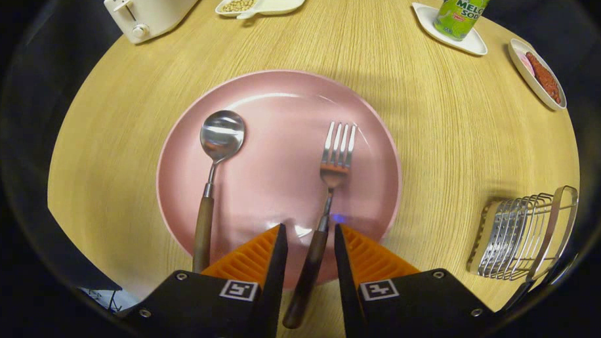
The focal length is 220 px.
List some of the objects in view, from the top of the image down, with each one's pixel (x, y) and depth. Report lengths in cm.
- white divided plate: [473, 44], 26.8 cm
- spoon with wooden handle: [222, 134], 18.7 cm
- fork with wooden handle: [336, 158], 18.8 cm
- pink plate: [274, 178], 18.6 cm

